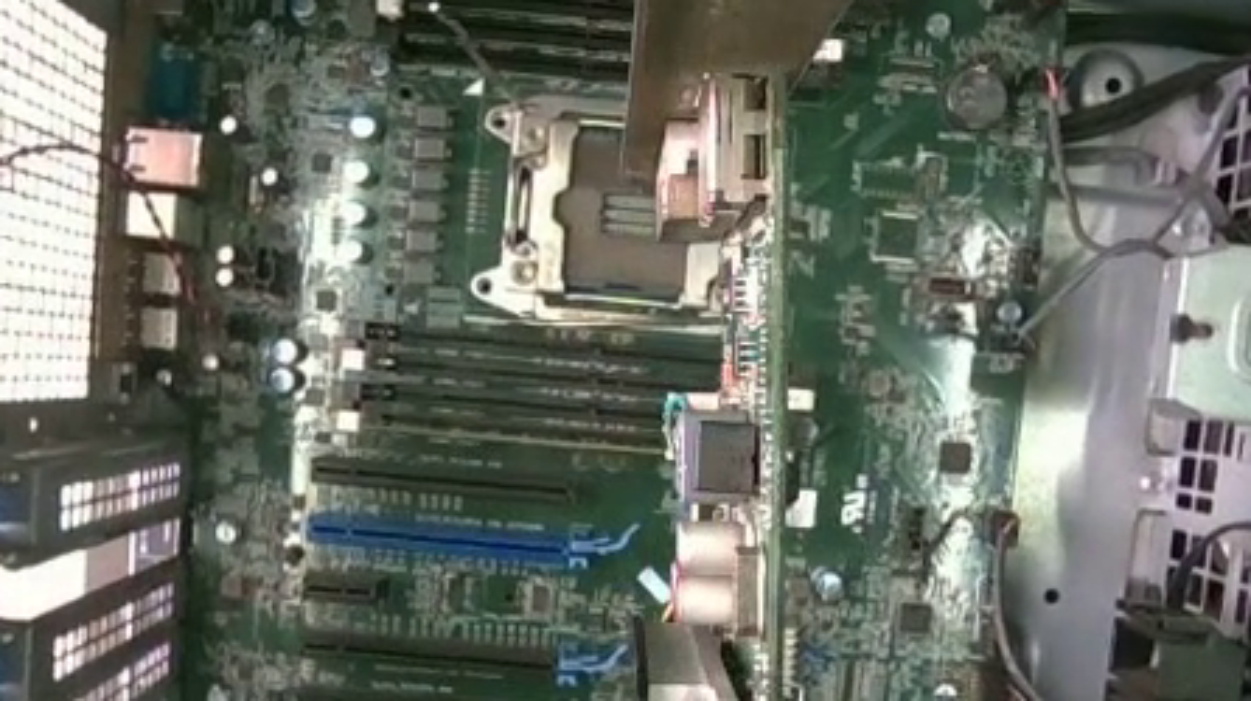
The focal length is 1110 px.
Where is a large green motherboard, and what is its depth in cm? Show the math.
Location: (436, 492)
Endpoints: (192, 372), (1010, 444)
Size in the image = √((1010 − 192)² + (444 − 372)²) = 821 px
True size ≈ 28.5 cm
Distance = focal length × true size ÷ size in the image = 1110 × 28.5 ÷ 821 = 38.5 cm
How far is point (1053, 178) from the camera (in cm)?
38.2
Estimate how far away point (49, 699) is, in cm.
29.0
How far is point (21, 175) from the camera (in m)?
0.292
